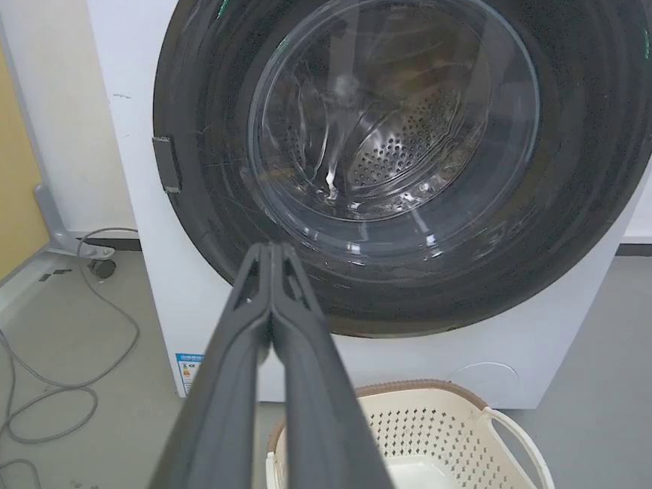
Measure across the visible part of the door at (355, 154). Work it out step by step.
True size ~ 48.9 cm
Opposite edges: (156, 154), (650, 154)
Size in the image = 650 - 156 = 494 px
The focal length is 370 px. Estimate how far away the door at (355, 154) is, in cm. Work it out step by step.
Depth = focal length * true size / size in the image = 370 * 48.9 / 494 = 36.6 cm
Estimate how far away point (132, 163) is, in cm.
43.3
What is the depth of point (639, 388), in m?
0.647
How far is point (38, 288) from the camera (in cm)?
101.3
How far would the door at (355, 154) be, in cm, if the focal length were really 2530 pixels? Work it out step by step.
Depth = focal length * true size / size in the image = 2530 * 48.9 / 494 = 250.4 cm
